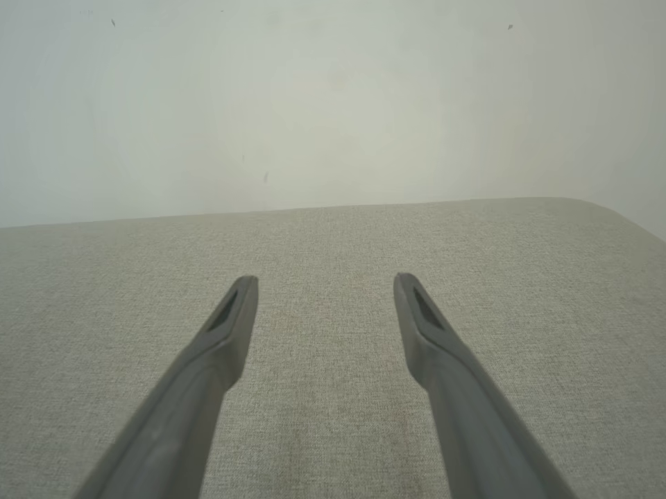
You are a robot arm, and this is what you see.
depth of the spot at pixel [195, 456]
Roughly is fine. Tell me briefly.
0.06 m or so.
Is the separation between the spot at pixel [80, 58] and the camera under 0.23 m?
Nope
What's the camera depth reading for the spot at pixel [474, 315]? Roughly is fine. Tell me briefly.
Depth: 0.25 m.
How far would I have to move to get from the spot at pixel [594, 44] to the spot at pixel [80, 58] in a straight line? Roughly is fine. Answer in a sentence.
It comes to 0.79 m.
does the camera sit more than 0.91 m from the spot at pixel [594, 44]
Nope
Judging from the image, how far is the spot at pixel [3, 437] from the spot at pixel [99, 89]? Roughly is fine. Tell me briefly.
Estimated: 0.57 m.
depth check: the spot at pixel [3, 437] vs the spot at pixel [99, 89], which is farther
Tell me briefly.
The spot at pixel [99, 89], by depth.
